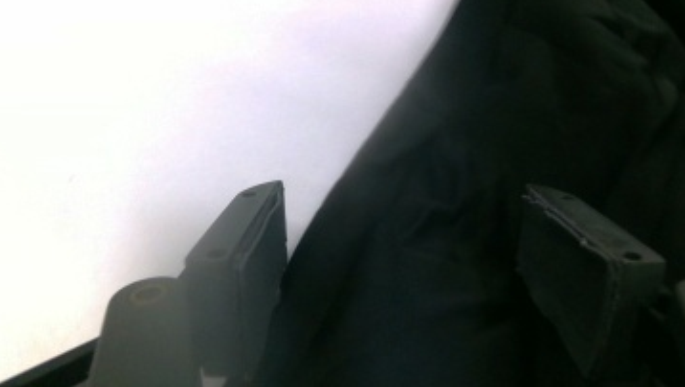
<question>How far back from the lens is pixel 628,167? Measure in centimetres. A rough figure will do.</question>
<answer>Approximately 14 centimetres.</answer>
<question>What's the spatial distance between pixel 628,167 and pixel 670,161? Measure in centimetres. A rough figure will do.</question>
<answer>They're about 2 centimetres apart.</answer>
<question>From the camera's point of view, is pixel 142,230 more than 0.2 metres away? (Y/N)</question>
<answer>N.</answer>
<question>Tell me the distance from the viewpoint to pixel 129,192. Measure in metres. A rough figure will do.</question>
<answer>Roughly 0.12 metres from the viewpoint.</answer>
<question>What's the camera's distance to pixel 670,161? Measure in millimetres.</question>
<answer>The camera is 143 millimetres from pixel 670,161.</answer>
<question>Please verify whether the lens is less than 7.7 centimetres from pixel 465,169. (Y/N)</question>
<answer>N.</answer>
